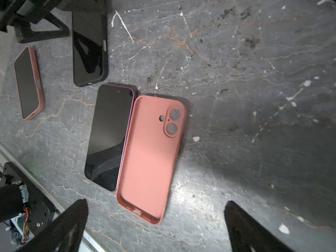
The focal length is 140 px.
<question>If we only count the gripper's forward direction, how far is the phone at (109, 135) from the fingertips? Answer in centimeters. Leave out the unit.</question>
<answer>12.9</answer>
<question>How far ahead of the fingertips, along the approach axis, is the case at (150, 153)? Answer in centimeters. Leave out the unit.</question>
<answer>9.5</answer>
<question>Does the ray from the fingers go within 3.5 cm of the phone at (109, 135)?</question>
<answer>No</answer>
